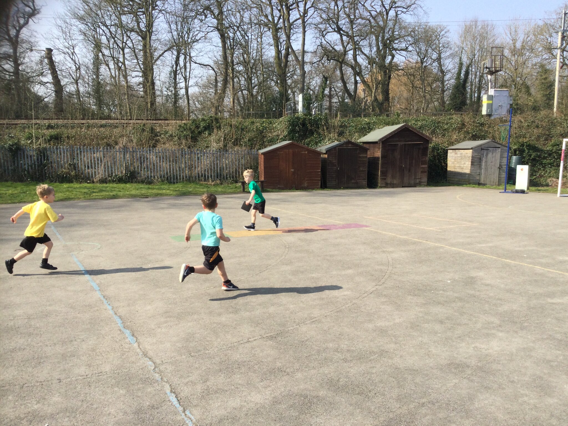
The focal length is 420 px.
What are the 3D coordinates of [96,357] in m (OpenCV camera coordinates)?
(-1.77, 1.37, 3.96)

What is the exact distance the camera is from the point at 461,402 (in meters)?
3.33

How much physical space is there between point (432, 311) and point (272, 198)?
13.3 m

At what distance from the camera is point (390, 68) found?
41375 mm

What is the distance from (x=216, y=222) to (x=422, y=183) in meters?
21.7

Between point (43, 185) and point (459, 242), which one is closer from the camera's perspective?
point (43, 185)

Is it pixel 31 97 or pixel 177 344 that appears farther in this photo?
pixel 177 344

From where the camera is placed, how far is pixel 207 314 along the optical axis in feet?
16.8

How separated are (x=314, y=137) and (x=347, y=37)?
16960mm

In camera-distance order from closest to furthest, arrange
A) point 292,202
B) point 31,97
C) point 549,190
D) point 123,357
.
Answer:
point 31,97 → point 123,357 → point 292,202 → point 549,190

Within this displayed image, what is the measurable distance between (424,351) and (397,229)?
6861 millimetres

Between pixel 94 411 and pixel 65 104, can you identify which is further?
pixel 65 104

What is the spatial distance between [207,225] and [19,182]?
19787mm

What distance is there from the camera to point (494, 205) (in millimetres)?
15922

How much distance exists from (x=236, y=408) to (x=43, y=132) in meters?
25.5

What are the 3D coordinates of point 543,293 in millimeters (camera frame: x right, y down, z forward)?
(3697, 1147, 5984)

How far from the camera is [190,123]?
28516mm

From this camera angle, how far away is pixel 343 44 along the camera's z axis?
1631 inches

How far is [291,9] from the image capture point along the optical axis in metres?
36.9

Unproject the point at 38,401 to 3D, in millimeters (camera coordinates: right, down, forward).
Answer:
(-1879, 1448, 3225)

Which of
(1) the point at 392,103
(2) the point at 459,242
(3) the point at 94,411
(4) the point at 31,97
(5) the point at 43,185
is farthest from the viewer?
(1) the point at 392,103

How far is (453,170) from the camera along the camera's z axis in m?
26.7

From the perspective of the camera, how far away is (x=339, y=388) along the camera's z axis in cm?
349
